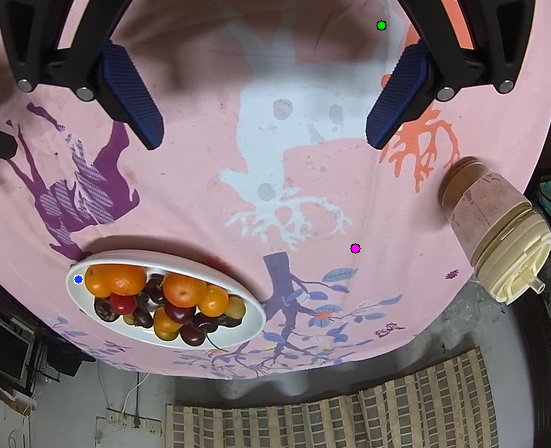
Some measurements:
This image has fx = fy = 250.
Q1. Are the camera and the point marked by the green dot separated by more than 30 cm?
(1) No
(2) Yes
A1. (1) No

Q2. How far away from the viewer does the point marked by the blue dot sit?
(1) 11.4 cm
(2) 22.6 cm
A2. (2) 22.6 cm

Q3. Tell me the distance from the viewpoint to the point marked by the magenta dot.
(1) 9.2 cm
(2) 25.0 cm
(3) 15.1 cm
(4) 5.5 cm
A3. (2) 25.0 cm

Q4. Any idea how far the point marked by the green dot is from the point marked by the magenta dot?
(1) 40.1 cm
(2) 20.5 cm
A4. (2) 20.5 cm

